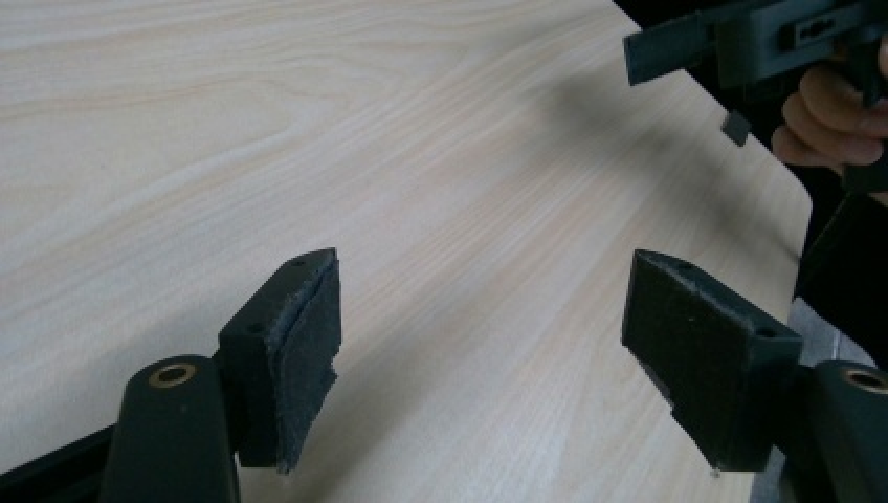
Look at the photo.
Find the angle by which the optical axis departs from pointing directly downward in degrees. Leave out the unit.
39
